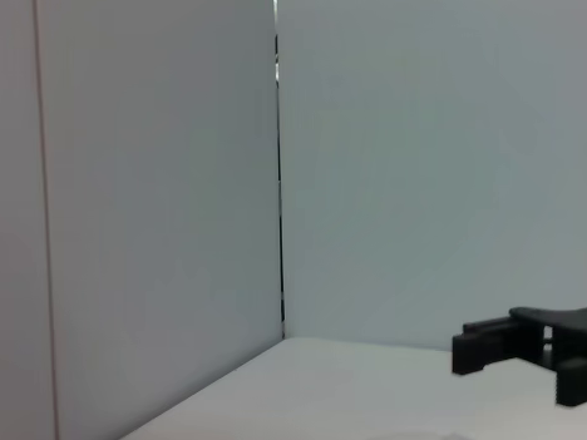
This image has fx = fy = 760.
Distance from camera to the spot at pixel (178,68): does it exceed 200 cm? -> No
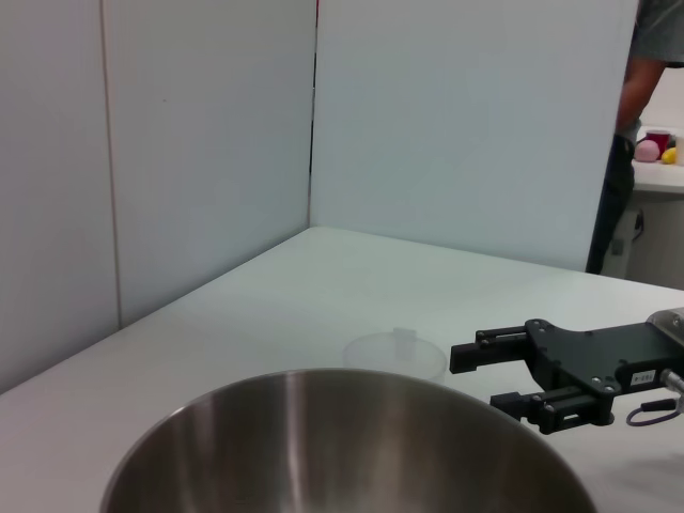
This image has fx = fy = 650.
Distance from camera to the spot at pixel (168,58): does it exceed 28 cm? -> Yes
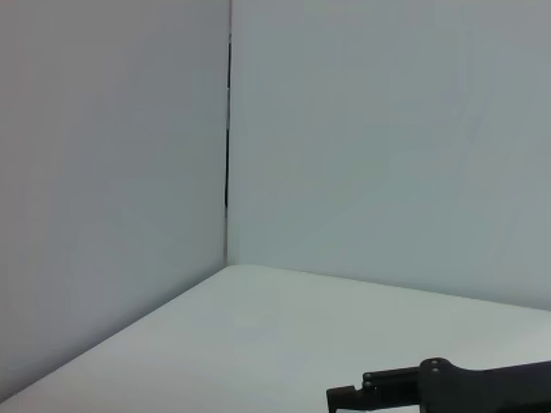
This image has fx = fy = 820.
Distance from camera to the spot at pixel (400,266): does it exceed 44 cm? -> Yes
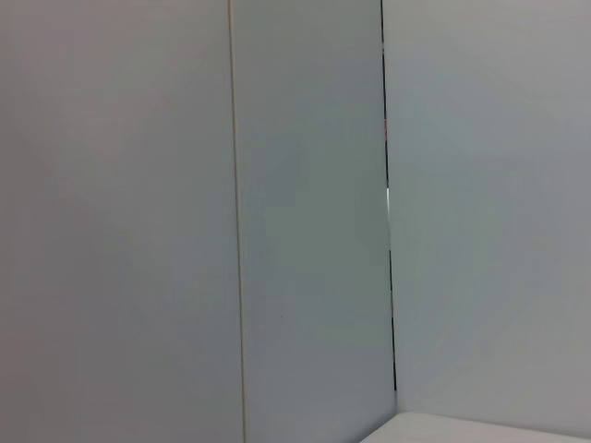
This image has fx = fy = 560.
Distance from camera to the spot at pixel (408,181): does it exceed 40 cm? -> Yes
